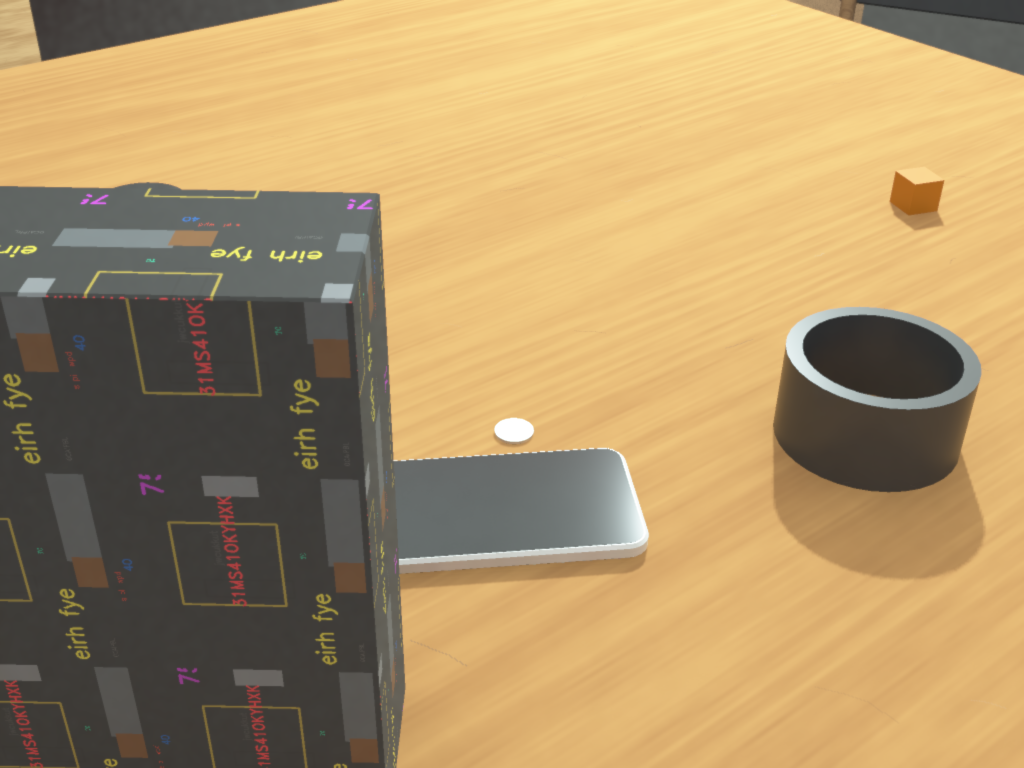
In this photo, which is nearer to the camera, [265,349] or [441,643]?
[265,349]

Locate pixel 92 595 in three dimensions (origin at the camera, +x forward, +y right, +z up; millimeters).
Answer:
(364, -124, -63)

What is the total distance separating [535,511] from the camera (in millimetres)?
554

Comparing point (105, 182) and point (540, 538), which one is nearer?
point (540, 538)

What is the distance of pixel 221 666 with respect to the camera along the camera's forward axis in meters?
0.38

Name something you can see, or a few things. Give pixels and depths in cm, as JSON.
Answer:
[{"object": "phone", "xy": [516, 510], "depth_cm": 55.4}, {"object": "cube", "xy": [916, 190], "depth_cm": 81.9}]

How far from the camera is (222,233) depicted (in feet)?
1.10

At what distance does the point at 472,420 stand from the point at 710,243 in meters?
0.25

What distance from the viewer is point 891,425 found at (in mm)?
560

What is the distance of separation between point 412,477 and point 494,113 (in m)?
0.48

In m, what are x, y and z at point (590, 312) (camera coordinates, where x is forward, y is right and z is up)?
(0.717, 0.046, 0.042)

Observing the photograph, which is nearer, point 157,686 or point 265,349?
point 265,349

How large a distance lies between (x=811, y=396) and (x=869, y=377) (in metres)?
0.08

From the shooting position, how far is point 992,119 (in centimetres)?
97.5

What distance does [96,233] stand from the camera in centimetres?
33.5

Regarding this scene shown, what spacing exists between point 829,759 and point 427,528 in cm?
19.4

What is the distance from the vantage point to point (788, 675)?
48.5 centimetres

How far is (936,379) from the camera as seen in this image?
61.8 centimetres
